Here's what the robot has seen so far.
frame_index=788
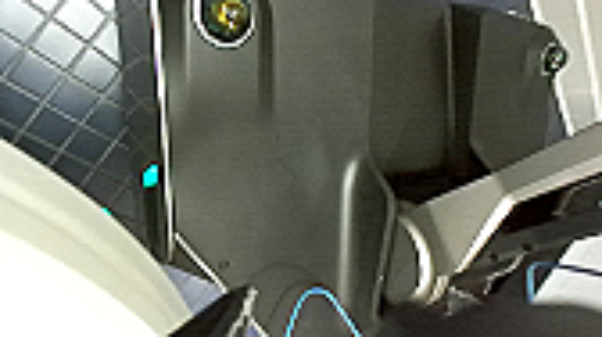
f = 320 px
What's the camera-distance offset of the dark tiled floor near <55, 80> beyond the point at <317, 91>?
12.1 centimeters
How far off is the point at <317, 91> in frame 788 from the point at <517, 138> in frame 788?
39.4 centimeters
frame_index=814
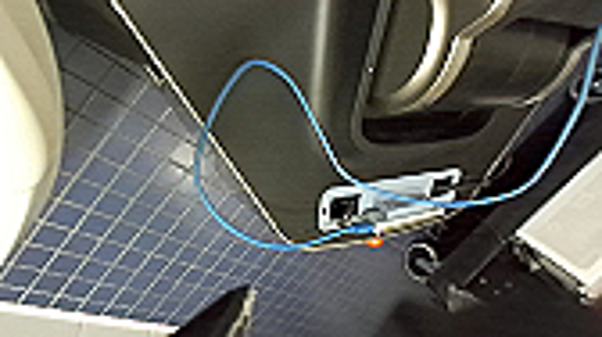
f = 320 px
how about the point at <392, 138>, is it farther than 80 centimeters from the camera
no
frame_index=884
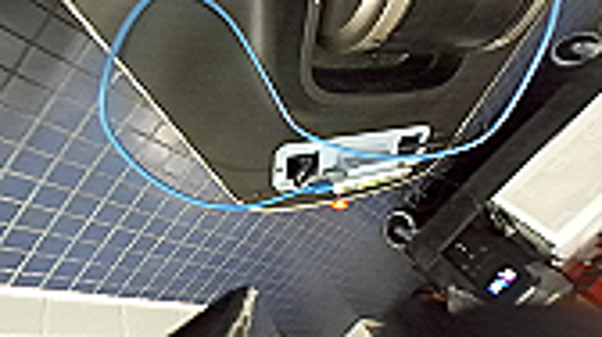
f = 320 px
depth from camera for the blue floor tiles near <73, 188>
56.9 centimeters
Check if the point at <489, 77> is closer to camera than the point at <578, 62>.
yes
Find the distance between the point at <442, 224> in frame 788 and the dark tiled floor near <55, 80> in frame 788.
53.7 centimeters
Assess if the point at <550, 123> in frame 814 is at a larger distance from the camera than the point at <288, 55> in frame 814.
yes
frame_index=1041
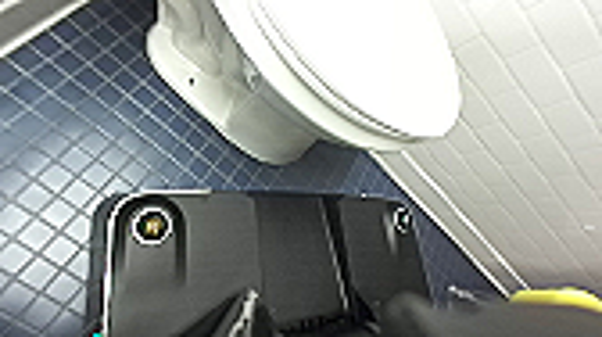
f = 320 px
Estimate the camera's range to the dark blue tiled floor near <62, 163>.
66.0 centimeters
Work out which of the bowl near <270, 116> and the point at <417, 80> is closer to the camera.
the point at <417, 80>
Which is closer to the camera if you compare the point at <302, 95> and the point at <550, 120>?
the point at <302, 95>
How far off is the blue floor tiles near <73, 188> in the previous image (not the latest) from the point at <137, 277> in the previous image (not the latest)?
28.8 centimeters
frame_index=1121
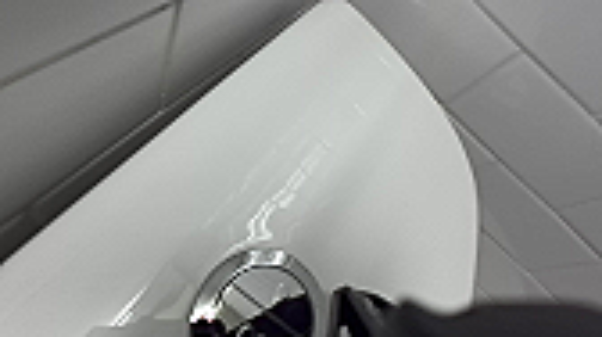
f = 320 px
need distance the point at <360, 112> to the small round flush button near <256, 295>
13.2 centimeters
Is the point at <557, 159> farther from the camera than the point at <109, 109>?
yes
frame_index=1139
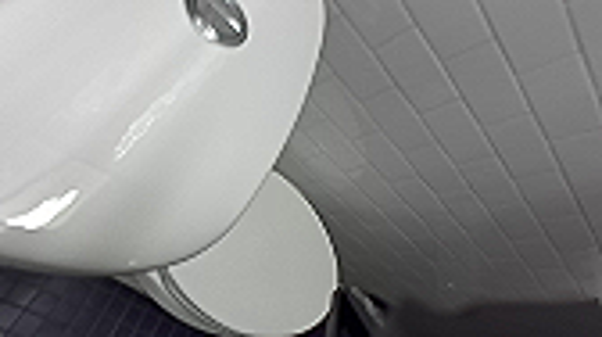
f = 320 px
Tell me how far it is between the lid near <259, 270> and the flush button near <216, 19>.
52.9 centimeters
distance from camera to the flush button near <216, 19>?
27.2 centimeters
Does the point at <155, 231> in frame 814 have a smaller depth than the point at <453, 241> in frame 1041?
yes
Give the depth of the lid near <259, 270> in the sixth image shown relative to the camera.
68.3 centimeters
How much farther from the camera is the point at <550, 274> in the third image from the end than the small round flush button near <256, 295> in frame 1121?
107.2 centimeters
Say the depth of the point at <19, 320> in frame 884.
59.1 centimeters
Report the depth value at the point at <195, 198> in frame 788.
29.0 centimeters
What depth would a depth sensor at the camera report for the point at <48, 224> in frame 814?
55.6 centimeters
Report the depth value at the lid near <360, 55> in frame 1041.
51.5 centimeters
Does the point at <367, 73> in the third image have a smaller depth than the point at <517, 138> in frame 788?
yes
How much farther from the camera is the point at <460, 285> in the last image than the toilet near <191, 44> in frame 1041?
22.5 centimeters
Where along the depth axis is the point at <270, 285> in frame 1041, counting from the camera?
57.1 centimeters
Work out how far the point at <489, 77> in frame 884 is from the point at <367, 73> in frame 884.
19.6 centimeters
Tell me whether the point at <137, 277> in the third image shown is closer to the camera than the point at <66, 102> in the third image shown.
no
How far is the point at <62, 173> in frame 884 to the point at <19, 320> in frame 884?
29.8 centimeters
